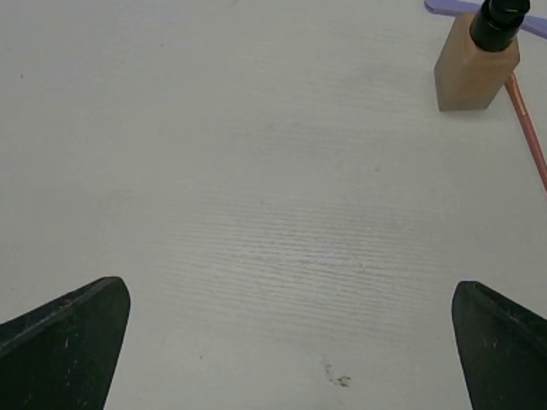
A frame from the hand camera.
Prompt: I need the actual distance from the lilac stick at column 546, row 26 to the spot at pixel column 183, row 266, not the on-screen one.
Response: Going straight from the lilac stick at column 546, row 26 to the spot at pixel column 183, row 266 covers 28.3 centimeters.

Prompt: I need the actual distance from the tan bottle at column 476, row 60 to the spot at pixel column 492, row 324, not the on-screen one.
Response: Going straight from the tan bottle at column 476, row 60 to the spot at pixel column 492, row 324 covers 20.9 centimeters.

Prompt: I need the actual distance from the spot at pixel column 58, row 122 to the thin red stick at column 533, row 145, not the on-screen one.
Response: Going straight from the spot at pixel column 58, row 122 to the thin red stick at column 533, row 145 covers 30.3 centimeters.

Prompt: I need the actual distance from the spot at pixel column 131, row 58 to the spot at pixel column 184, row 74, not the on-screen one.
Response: Going straight from the spot at pixel column 131, row 58 to the spot at pixel column 184, row 74 covers 3.8 centimeters.

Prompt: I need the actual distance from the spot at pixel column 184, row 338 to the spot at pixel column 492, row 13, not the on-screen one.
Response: Going straight from the spot at pixel column 184, row 338 to the spot at pixel column 492, row 13 covers 24.1 centimeters.

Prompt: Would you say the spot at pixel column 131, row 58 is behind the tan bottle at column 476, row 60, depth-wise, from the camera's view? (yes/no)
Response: yes

